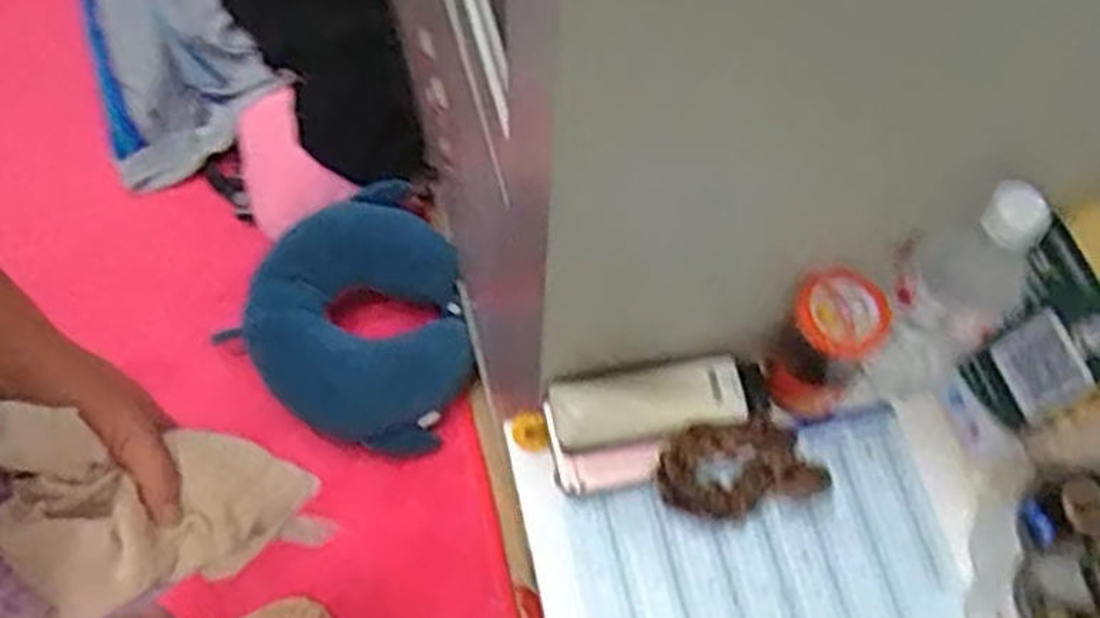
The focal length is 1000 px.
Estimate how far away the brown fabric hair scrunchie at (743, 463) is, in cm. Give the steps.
Endpoints: (655, 486), (827, 470)
True span ≈ 12.0 cm
Span in pixels = √((827 - 655)² + (486 - 470)²) = 173 px
Depth = focal length × true span / span in pixels = 1000 × 12.0 / 173 = 69.4 cm
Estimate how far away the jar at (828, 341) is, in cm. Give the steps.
Endpoints: (861, 274), (790, 415)
True span ≈ 10.9 cm
Span in pixels = √((861 - 790)² + (415 - 274)²) = 158 px
Depth = focal length × true span / span in pixels = 1000 × 10.9 / 158 = 69.0 cm
